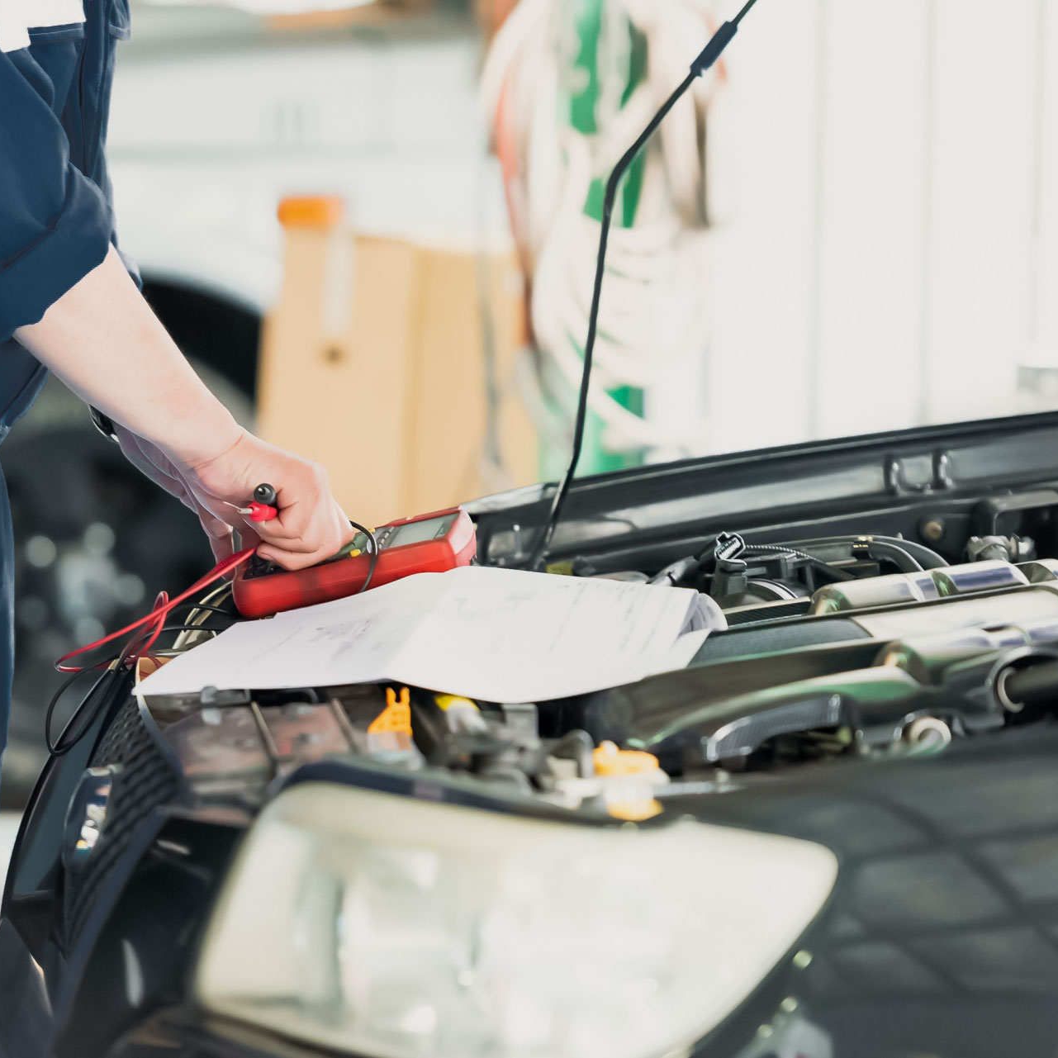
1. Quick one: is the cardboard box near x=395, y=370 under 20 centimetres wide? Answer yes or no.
no
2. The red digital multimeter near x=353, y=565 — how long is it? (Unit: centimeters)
17.6 centimetres
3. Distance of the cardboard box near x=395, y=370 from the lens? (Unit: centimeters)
269.9 centimetres
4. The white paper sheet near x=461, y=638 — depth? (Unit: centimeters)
91.7 centimetres
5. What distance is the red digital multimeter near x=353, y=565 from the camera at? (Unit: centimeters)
106.0 centimetres
